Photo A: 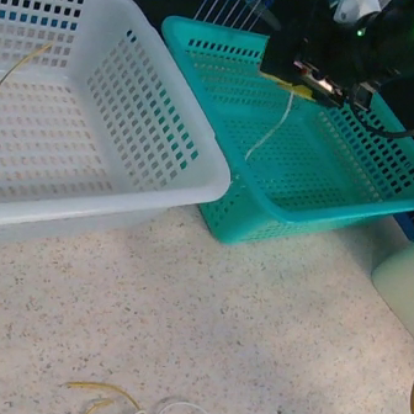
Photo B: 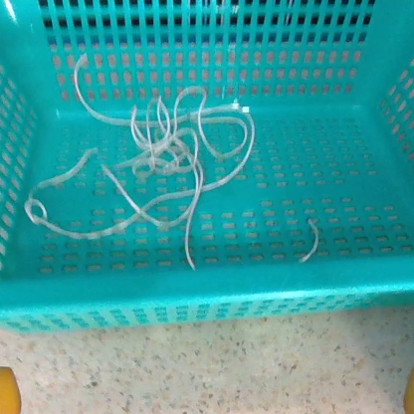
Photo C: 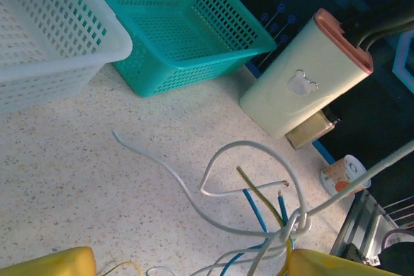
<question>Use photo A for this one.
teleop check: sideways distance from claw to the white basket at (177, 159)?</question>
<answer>Right by 3 millimetres</answer>
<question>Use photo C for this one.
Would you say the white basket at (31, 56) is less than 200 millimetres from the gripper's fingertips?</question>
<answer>No</answer>
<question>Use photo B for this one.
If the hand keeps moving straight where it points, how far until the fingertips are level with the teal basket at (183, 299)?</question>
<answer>39 millimetres</answer>
